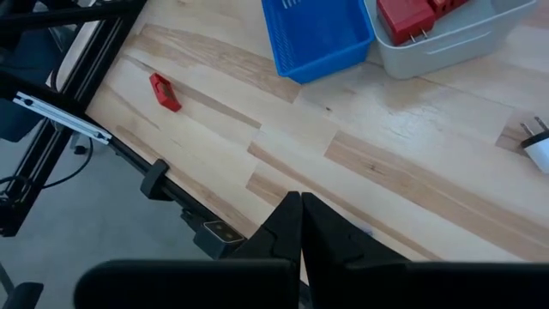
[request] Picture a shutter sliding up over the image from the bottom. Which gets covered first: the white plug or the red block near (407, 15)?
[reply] The white plug
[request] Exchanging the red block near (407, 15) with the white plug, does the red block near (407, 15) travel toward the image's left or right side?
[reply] Right
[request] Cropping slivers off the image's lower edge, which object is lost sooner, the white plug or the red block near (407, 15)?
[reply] The white plug
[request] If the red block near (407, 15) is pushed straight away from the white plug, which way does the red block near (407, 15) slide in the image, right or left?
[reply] Left
